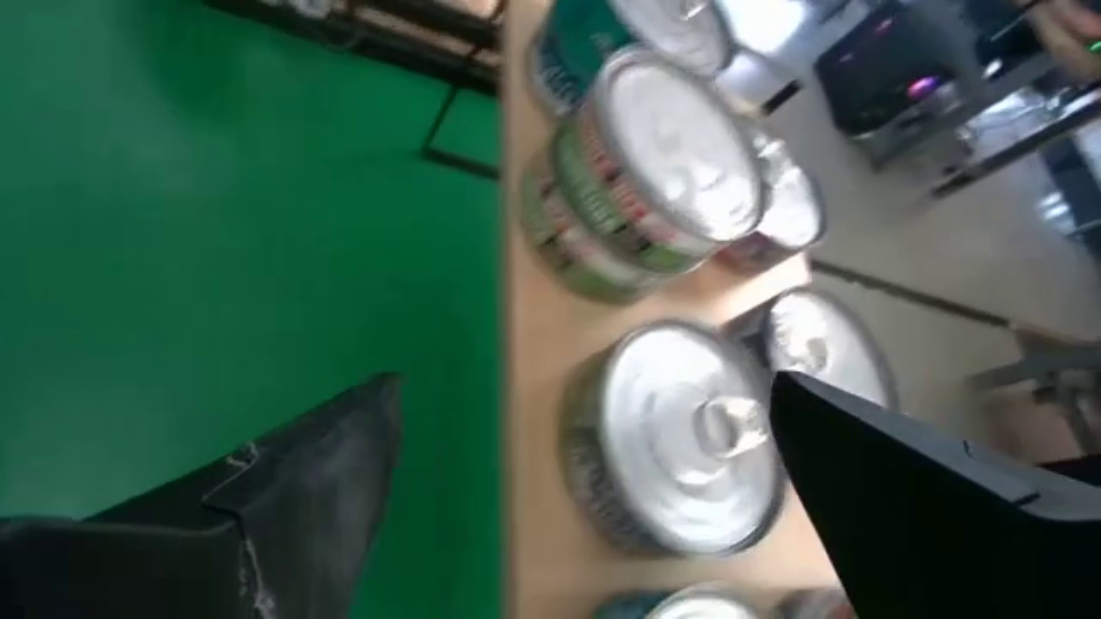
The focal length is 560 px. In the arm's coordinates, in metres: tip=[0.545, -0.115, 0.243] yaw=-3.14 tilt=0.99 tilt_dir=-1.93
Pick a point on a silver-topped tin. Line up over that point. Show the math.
Silver-topped tin: pixel (678, 437)
Spot straight below the gripper: (354, 548)
Offset right in the picture ≈ 0.071 m
Offset up in the picture ≈ 0.021 m
Picture right, in the arm's axes = (cos(yaw), sin(yaw)) = (cos(-3.14), sin(-3.14)) = (-1.000, -0.002)
Picture up, in the arm's axes = (-sin(yaw), cos(yaw)) = (0.002, -1.000)
Move = offset right × picture right + offset up × picture up = 0.071 × (-1.000, -0.002) + 0.021 × (0.002, -1.000) = (-0.071, -0.021) m
Goal = tip + move = (0.545, -0.115) + (-0.071, -0.021) = (0.474, -0.136) m
Distance to move = √((-0.071)² + (-0.021)²) = 0.074 m
Already lined up (within 0.02 m)? 0.074 ≥ 0.02, so no
